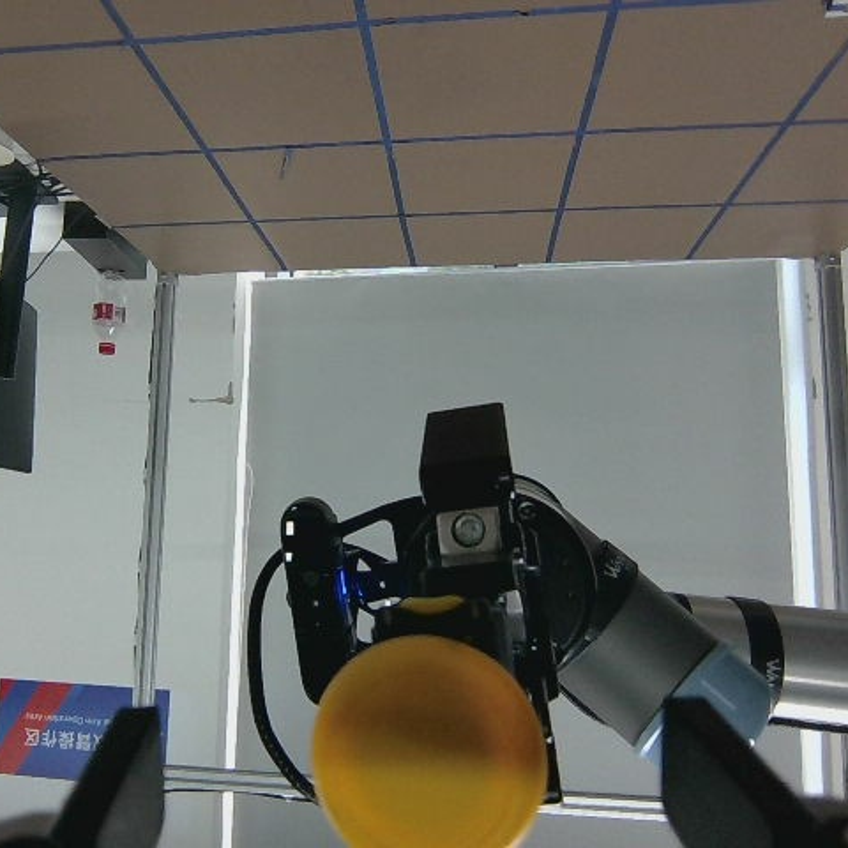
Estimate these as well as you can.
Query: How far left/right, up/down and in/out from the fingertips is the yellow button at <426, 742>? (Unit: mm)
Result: right 9 mm, down 33 mm and forward 54 mm
